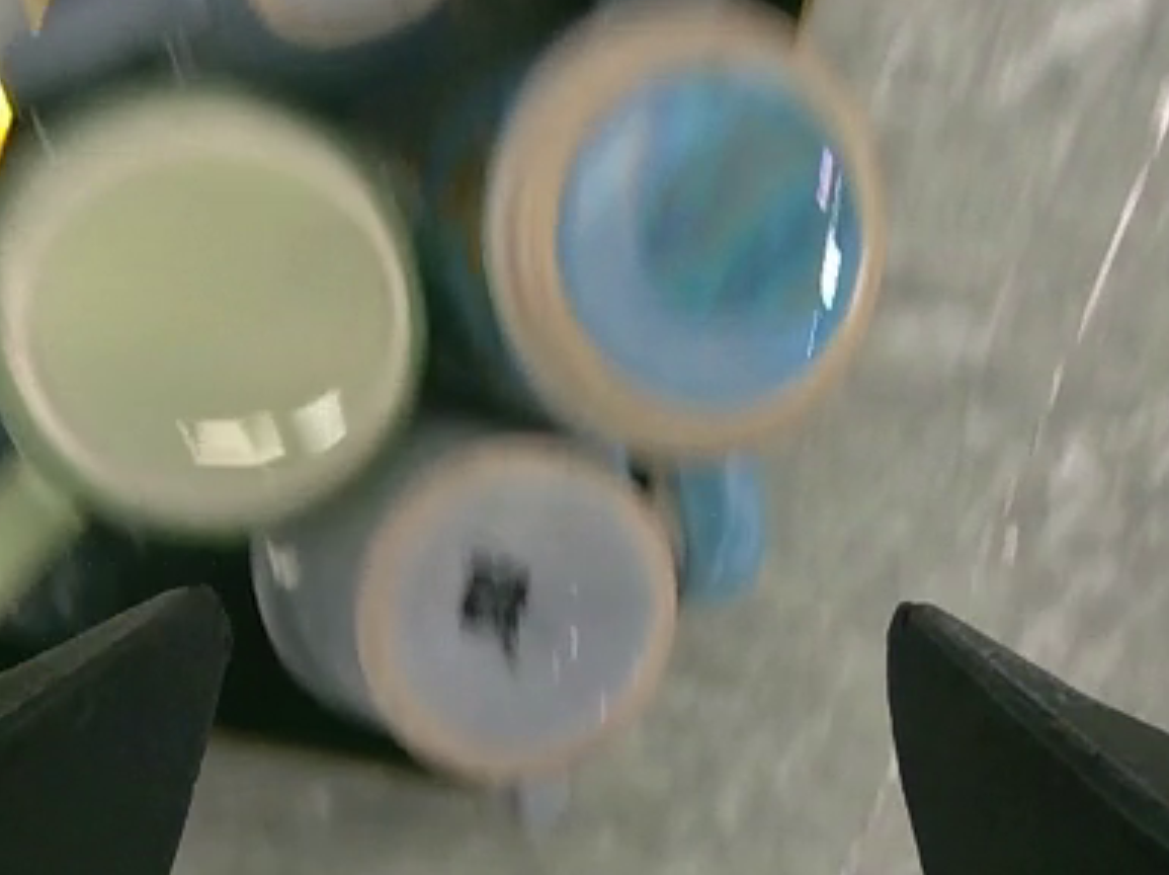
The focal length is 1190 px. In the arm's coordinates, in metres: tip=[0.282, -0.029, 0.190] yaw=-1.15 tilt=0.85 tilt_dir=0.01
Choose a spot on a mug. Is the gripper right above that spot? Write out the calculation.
Mug: pixel (192, 317)
Where the gripper would land: (390, 521)
Gap right in the picture ≈ -0.034 m
Gap up in the picture ≈ 0.037 m
Picture right, in the arm's axes = (cos(yaw), sin(yaw)) = (cos(-1.15), sin(-1.15)) = (0.408, -0.913)
Picture up, in the arm's axes = (-sin(yaw), cos(yaw)) = (0.913, 0.408)
Move = gap right * picture right + gap up * picture up = -0.034 * (0.408, -0.913) + 0.037 * (0.913, 0.408) = (0.020, 0.046) m
Goal = tip + move = (0.282, -0.029) + (0.020, 0.046) = (0.302, 0.017) m
Distance to move = sqrt(0.020^2 + 0.046^2) = 0.050 m
Lined up (within 0.02 m)? 0.050 >= 0.02, so no
